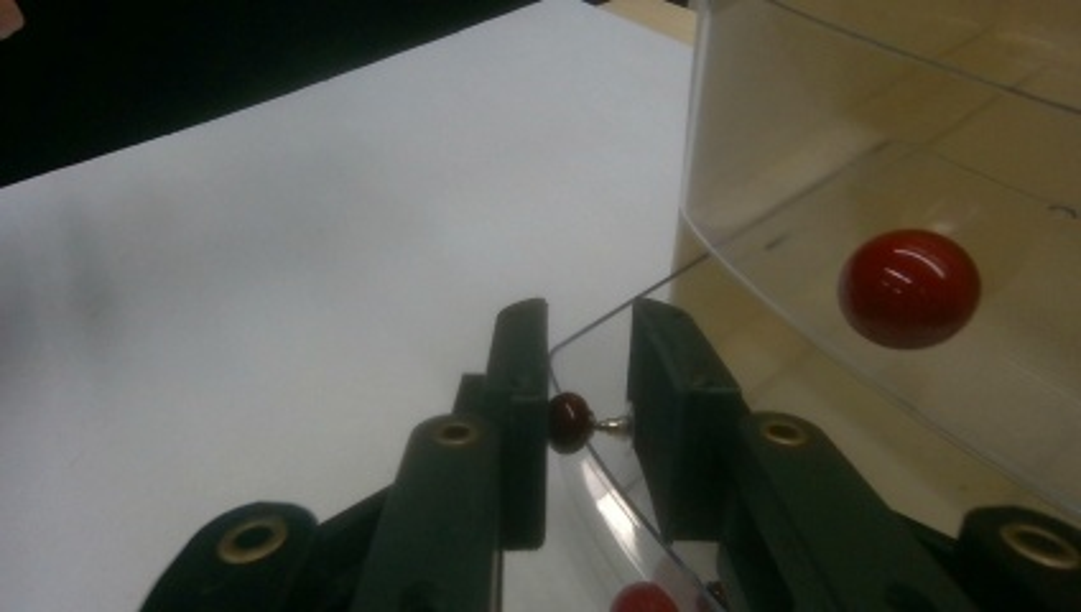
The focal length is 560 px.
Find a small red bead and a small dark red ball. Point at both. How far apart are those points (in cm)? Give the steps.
Small red bead: at (569, 409), depth ≈ 9.7 cm
Small dark red ball: at (911, 276), depth ≈ 7.6 cm
Gap in the image plane ≈ 5.1 cm
Depth gap = 9.7 − 7.6 = 2.1 cm
Total distance = √(gap in the image plane² + depth gap²) = √(5.1² + 2.1²) = 5.5 cm
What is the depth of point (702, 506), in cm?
7.4
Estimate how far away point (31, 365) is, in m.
0.271
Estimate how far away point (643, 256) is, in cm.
28.8
